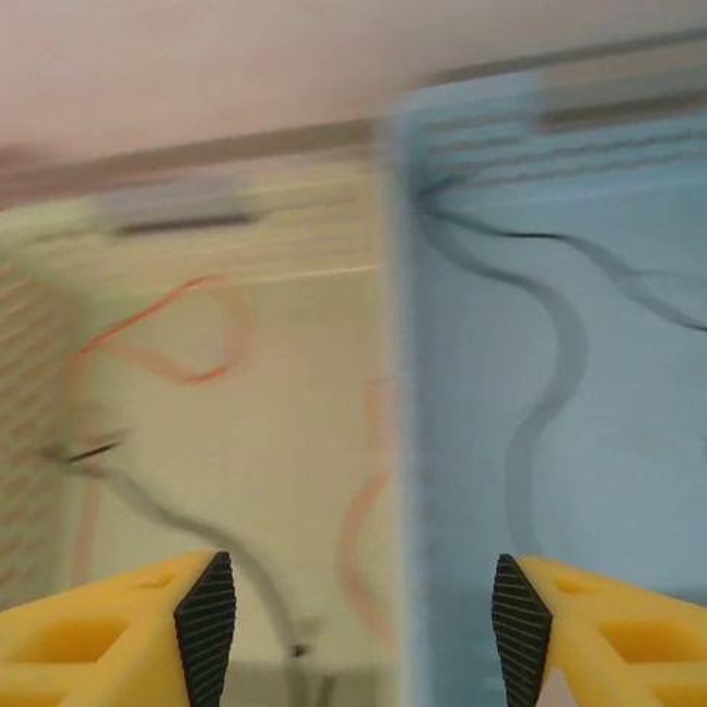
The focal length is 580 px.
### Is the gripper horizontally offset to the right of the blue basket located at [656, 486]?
no

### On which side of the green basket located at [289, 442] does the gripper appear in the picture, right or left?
right

